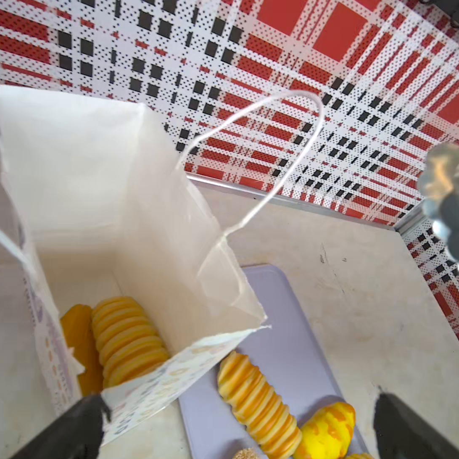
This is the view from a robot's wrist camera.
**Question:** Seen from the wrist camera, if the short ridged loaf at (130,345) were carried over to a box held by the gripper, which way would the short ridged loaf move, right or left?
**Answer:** right

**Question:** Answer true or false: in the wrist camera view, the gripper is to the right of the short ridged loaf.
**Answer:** true

